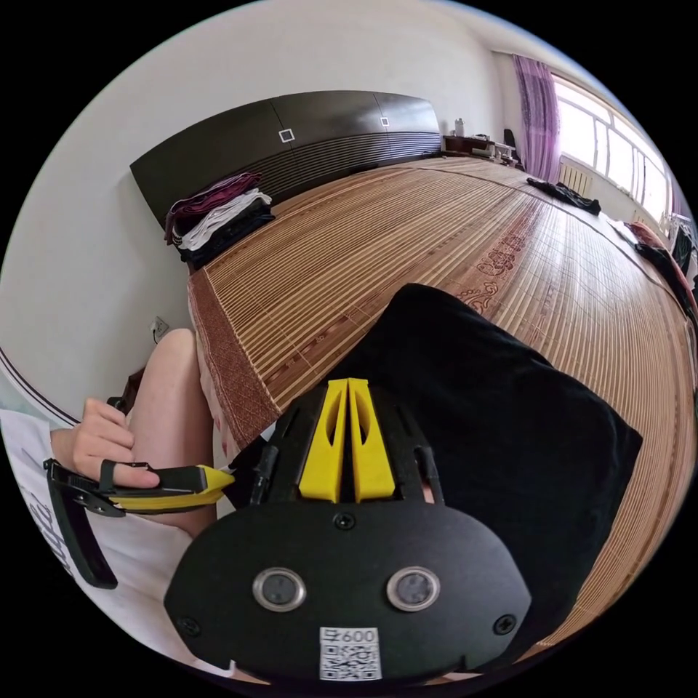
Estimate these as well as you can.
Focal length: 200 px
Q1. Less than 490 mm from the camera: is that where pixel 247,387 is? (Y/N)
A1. Y.

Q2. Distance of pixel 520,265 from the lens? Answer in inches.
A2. 11.7 in.

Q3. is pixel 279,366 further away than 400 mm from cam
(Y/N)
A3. N.

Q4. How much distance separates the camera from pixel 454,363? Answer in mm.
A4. 207 mm.

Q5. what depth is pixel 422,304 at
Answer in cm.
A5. 24.4 cm.

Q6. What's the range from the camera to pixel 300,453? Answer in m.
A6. 0.069 m.

